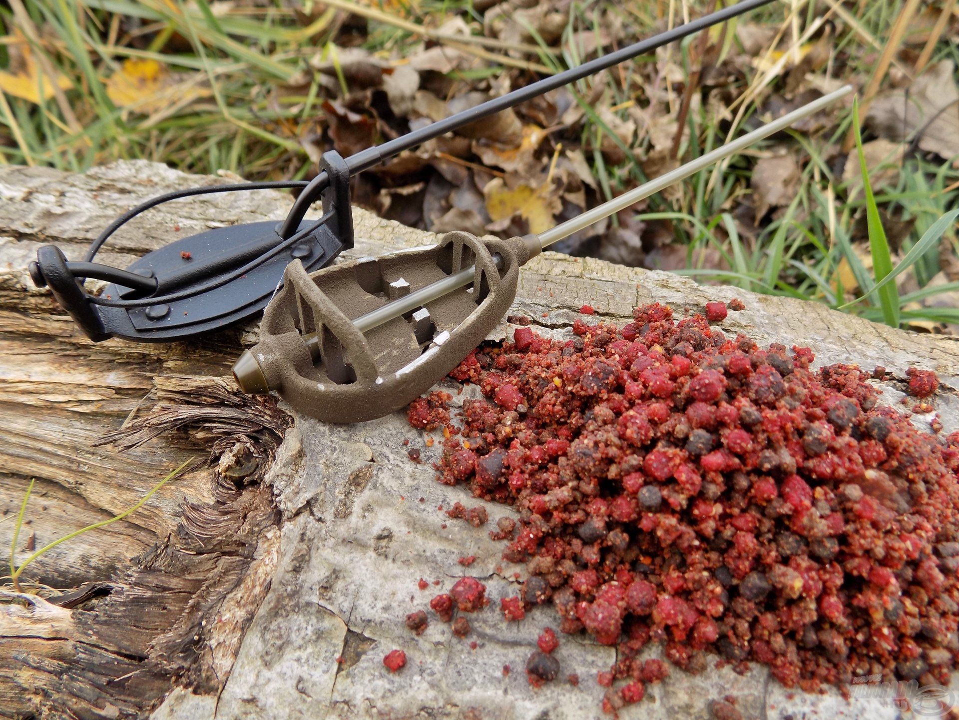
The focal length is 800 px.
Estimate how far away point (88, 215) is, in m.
0.205
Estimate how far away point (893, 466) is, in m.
0.140
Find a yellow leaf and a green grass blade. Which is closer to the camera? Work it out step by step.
Yellow leaf: at (152, 87), depth ≈ 29.5 cm
Green grass blade: at (877, 235), depth ≈ 19.8 cm
Depths: 19.8 < 29.5
Closer to the camera: green grass blade
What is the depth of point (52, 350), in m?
0.183
